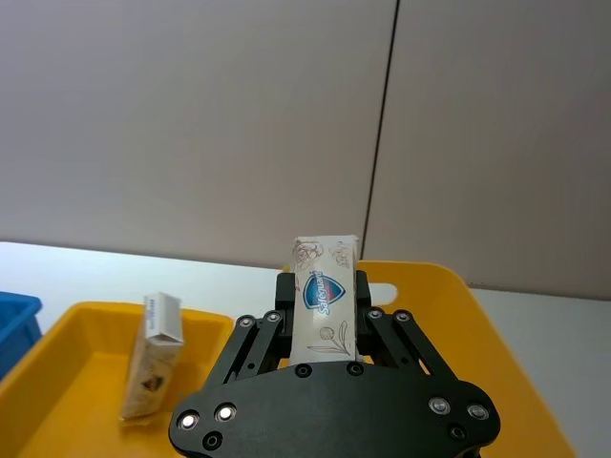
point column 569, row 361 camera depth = 48 centimeters
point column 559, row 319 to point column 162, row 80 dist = 65 centimeters
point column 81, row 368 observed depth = 41 centimeters
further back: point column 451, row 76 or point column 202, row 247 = point column 202, row 247
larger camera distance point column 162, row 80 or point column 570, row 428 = point column 162, row 80
